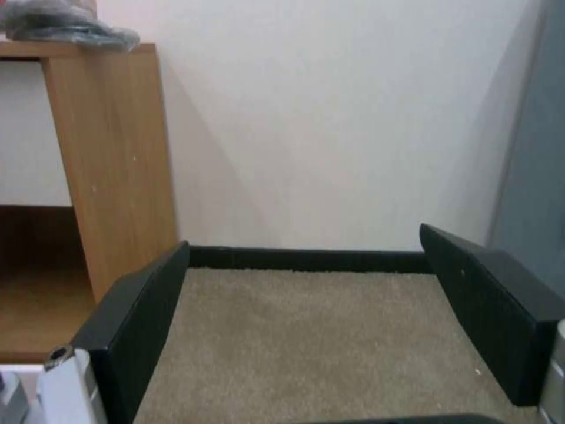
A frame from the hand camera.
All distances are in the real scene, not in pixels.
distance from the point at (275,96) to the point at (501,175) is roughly fifty-nine centimetres
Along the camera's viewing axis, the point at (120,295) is nine centimetres out.
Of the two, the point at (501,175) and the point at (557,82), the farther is the point at (501,175).
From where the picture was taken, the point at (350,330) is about sixty-five centimetres away.
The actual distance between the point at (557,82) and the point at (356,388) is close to sixty centimetres.
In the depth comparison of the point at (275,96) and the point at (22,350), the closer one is the point at (22,350).
